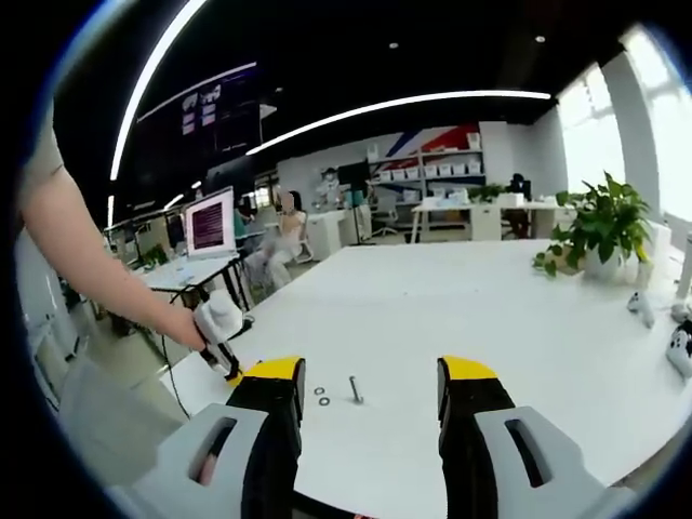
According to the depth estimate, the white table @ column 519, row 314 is 459 mm from the camera.
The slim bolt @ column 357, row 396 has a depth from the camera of 318 mm.
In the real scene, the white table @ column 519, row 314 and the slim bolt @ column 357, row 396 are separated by 423 mm, point to point.
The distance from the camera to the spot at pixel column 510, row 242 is 1005 mm.
